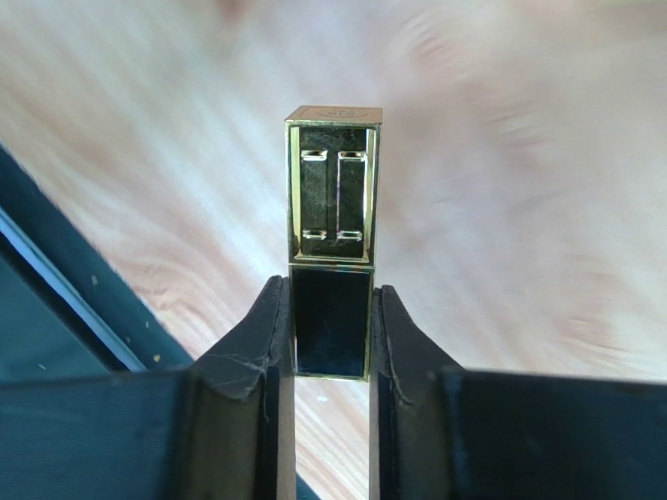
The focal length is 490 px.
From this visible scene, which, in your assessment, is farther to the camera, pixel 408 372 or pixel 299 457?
pixel 299 457

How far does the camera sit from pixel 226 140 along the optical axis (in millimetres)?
199

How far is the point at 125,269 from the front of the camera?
22.1 centimetres

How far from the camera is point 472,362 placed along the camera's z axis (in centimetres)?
22.2

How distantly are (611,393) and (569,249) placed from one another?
0.610 feet

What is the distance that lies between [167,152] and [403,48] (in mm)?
105

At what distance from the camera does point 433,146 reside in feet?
0.632

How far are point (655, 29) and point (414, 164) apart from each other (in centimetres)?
9.9

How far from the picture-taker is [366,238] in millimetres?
124

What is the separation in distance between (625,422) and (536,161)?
0.177 m

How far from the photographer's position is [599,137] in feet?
0.610

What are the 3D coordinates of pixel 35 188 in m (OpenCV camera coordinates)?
(-0.134, -0.028, 0.217)

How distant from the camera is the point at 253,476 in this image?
0.078m

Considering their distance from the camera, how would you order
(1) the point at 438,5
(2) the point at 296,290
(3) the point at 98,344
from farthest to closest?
(3) the point at 98,344 > (1) the point at 438,5 > (2) the point at 296,290

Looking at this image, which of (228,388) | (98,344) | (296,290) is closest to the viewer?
(228,388)

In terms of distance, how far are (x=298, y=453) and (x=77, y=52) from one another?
208 mm

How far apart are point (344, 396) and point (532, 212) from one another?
12.1cm

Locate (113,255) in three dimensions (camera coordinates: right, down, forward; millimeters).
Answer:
(-99, 2, 219)

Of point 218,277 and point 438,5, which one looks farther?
point 218,277

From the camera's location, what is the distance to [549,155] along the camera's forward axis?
0.190 m

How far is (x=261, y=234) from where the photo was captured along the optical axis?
21.1 cm

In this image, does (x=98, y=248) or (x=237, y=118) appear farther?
(x=98, y=248)

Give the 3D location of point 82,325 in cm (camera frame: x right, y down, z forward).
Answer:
(-12.3, 3.7, 23.8)
